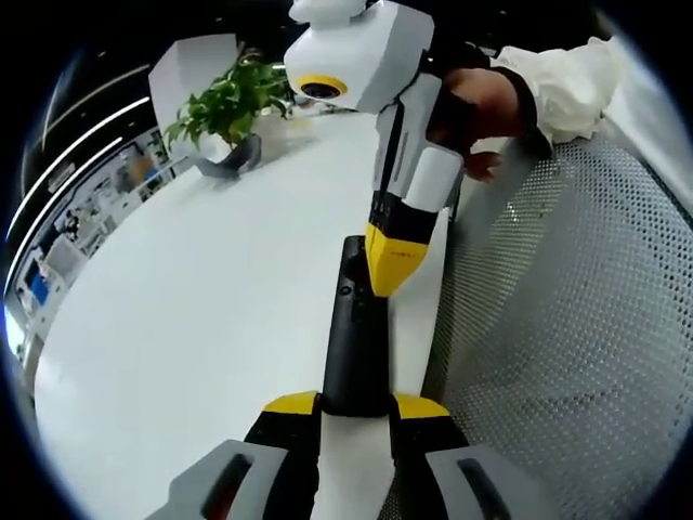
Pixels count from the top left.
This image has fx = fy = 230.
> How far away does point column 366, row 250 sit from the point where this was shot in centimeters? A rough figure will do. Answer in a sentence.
It's 15 cm away.
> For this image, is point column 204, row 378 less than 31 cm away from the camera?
yep
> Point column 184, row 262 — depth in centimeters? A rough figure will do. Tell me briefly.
About 24 cm.
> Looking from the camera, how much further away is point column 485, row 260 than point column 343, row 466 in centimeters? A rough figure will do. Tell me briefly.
Roughly 6 cm.
